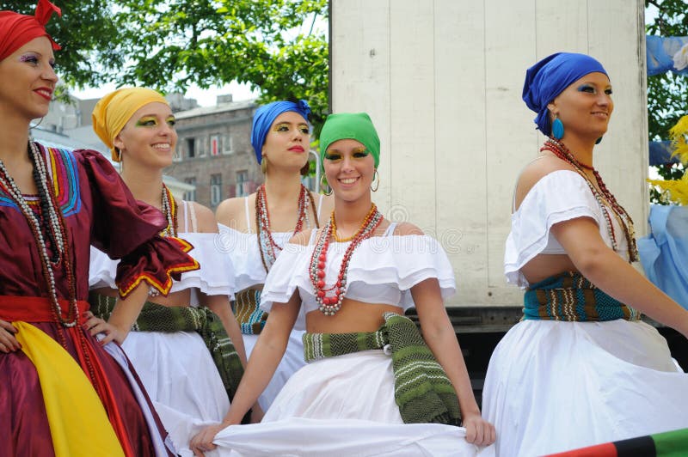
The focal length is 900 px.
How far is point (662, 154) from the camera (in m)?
6.012
